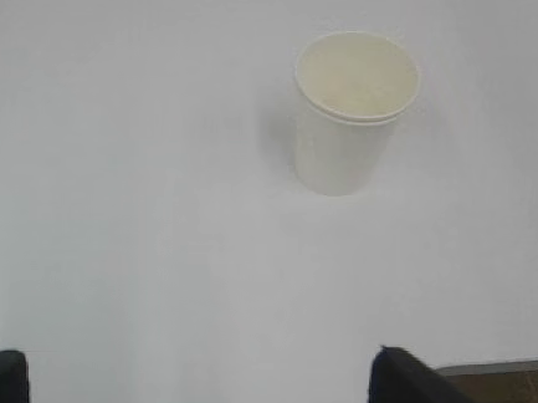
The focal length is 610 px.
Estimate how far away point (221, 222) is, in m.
0.423
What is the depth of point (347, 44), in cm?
39.0
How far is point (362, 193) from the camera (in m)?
0.433
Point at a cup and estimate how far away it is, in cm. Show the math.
Position in the image: (357, 80)
Opposite edges: (357, 32), (357, 189)
Size in the image = 189 - 32 = 157 px
Physical size: about 10.3 cm
Distance = focal length * physical size / size in the image = 610 * 10.3 / 157 = 40.0 cm
